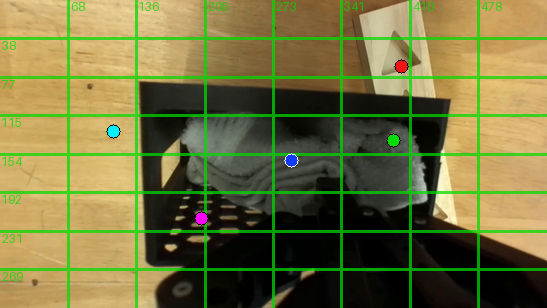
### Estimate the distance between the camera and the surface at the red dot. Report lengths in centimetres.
26.5 centimeters

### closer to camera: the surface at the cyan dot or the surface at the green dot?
The surface at the green dot

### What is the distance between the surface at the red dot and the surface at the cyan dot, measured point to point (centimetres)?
24.1 centimeters

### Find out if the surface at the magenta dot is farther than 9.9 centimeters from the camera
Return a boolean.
True

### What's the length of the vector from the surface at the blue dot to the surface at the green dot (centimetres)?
5.6 centimeters

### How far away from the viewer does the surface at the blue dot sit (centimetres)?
17.8 centimeters

